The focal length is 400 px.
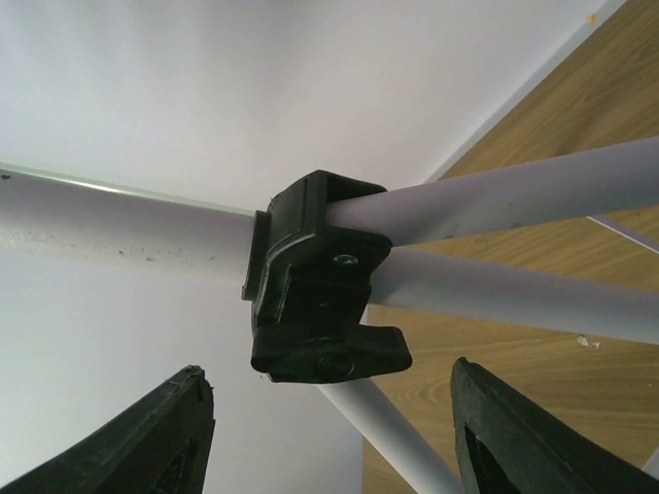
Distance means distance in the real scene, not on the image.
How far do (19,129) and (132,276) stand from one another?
0.28m

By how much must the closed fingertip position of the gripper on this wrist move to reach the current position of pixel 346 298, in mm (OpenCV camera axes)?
(3, -21, 4)

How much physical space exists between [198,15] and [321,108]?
0.571 ft

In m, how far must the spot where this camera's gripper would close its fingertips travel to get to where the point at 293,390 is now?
0.67

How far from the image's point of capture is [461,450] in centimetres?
9.2

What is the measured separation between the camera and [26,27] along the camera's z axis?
1.403 ft

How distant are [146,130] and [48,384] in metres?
0.42

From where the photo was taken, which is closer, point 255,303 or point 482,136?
point 255,303

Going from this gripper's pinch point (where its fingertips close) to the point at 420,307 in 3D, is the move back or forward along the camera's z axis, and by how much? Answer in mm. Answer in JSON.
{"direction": "forward", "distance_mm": 22}

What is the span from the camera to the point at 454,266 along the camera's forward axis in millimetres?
117

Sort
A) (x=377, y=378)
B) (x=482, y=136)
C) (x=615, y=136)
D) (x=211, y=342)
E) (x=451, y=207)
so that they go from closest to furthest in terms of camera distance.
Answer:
(x=451, y=207)
(x=615, y=136)
(x=482, y=136)
(x=377, y=378)
(x=211, y=342)

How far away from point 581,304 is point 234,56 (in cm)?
43.4

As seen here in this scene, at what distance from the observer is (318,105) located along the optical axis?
1.663ft

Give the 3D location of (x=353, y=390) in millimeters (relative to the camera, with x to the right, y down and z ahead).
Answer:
(6, 41, 115)

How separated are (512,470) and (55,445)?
73.2 cm

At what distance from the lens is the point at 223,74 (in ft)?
1.54

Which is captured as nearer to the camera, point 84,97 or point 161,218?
point 161,218

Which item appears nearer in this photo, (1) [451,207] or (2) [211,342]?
(1) [451,207]

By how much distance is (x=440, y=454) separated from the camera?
455 mm

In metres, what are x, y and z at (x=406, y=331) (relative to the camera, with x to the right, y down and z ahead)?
(0.110, 0.122, 0.592)

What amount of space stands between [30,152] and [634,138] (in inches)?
31.41

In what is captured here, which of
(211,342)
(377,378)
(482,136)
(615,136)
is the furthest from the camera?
(211,342)

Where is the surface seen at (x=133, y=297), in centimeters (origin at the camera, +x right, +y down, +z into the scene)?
(-34.5, 8.6, 69.9)

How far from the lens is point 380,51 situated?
42.6 cm

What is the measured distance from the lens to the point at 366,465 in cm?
64.2

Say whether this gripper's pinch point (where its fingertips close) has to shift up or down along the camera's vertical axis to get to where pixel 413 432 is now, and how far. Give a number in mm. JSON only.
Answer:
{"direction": "down", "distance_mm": 25}

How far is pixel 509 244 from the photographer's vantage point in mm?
407
